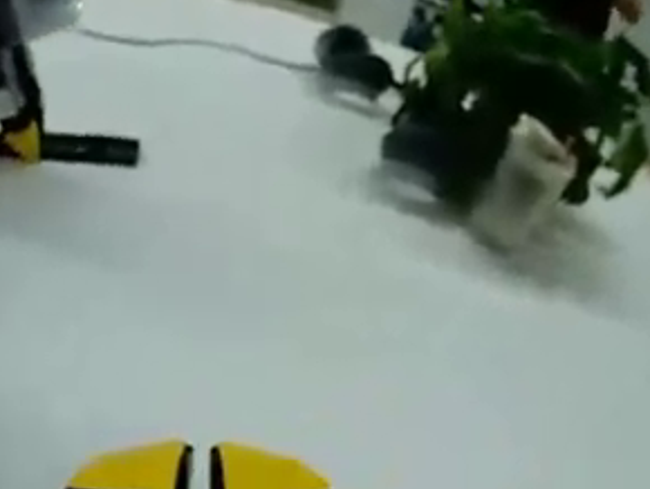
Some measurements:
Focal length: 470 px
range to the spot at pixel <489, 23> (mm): 503
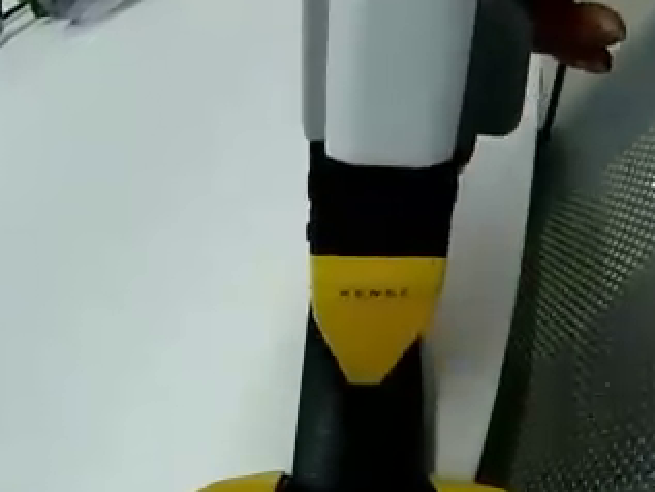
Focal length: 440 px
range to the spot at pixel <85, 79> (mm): 303
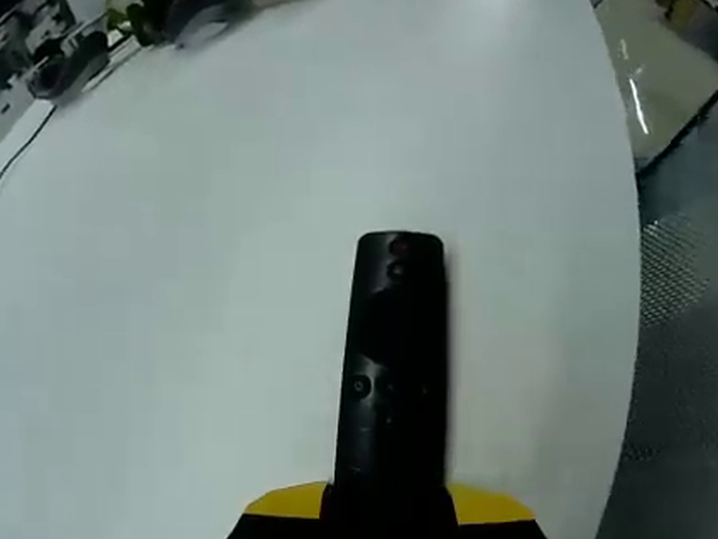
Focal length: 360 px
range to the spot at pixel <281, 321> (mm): 153
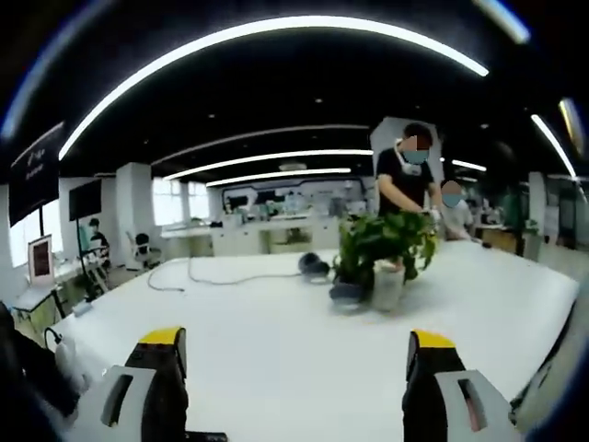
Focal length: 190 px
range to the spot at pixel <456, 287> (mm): 500
